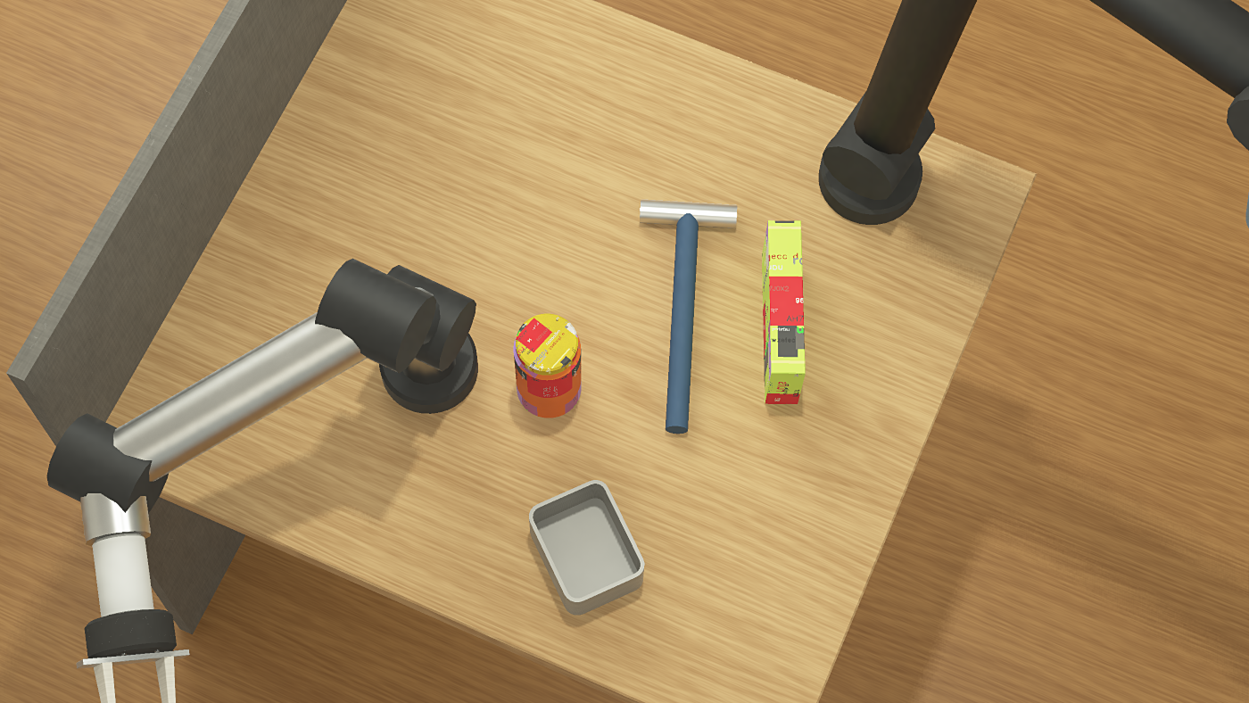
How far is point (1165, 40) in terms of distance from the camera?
6.188ft

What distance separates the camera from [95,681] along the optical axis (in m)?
2.980

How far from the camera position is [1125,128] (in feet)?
10.939

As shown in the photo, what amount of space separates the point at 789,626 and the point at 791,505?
0.136 m

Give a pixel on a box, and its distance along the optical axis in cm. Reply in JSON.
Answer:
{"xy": [782, 312], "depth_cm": 232.5}

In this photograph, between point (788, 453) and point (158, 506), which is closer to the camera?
point (788, 453)

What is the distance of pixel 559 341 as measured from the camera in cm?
225.8

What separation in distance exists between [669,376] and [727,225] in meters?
0.198

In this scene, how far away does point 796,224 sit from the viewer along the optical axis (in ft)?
7.760

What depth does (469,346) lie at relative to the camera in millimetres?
2367

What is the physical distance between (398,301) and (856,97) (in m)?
1.454

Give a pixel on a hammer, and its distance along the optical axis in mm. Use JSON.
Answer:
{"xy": [683, 291], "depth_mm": 2407}

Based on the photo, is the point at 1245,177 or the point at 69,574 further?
the point at 1245,177

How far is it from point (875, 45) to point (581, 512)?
51.83 inches

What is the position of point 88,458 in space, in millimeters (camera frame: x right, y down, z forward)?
(-521, 104, 2090)

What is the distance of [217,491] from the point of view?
2.336 metres

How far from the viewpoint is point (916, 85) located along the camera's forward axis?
86.56 inches

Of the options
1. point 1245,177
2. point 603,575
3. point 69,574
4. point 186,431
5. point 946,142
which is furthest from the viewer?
point 1245,177

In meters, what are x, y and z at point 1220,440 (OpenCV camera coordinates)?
(0.870, 0.130, 3.141)
